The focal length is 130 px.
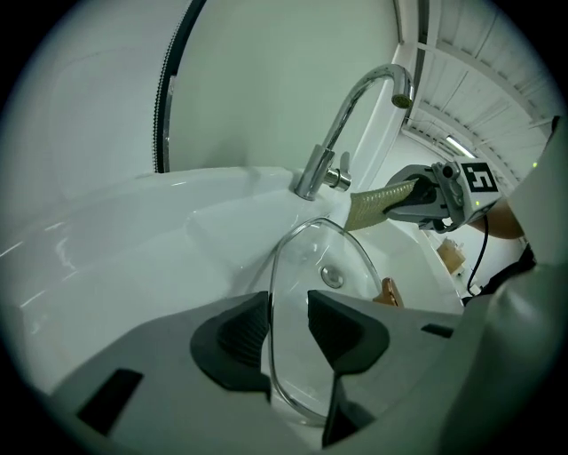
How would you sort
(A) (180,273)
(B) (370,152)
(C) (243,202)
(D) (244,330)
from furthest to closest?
1. (B) (370,152)
2. (C) (243,202)
3. (A) (180,273)
4. (D) (244,330)

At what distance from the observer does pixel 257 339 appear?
74 millimetres

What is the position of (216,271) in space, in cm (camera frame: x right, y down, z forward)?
(-6.1, 4.0, 10.7)

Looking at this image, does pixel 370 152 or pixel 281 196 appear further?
pixel 370 152

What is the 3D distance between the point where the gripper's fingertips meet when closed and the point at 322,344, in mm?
50

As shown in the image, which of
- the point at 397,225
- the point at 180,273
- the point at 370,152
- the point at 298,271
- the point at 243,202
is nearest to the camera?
the point at 180,273

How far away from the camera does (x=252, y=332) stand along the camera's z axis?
0.070 metres

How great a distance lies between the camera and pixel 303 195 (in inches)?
10.76

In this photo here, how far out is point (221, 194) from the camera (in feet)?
0.498

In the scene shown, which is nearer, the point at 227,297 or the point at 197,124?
the point at 227,297

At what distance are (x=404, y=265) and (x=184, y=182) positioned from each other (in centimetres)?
67.0

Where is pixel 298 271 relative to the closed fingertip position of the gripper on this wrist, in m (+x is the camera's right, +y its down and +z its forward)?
(0.018, 0.043, 0.165)

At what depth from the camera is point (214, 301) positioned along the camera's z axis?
91 mm

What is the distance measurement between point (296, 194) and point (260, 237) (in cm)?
15.8

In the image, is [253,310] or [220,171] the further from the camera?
[220,171]

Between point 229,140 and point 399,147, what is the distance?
3164 millimetres

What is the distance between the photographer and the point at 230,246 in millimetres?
126

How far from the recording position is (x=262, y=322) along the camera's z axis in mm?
81

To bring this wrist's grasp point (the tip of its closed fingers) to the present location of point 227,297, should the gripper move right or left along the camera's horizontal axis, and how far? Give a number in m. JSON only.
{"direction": "left", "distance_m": 0.056}

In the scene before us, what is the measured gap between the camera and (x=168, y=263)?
0.092 meters

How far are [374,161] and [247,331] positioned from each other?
179.9 cm

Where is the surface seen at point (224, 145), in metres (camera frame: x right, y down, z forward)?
(-0.141, -0.187, 0.267)

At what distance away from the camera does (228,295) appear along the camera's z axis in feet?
0.326

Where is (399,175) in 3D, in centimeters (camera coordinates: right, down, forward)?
(17.6, -7.8, 16.4)

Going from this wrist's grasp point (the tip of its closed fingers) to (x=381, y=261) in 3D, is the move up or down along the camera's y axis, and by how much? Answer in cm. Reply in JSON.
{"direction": "down", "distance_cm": 8.4}

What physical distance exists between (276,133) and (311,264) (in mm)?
383

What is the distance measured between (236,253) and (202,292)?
0.046 meters
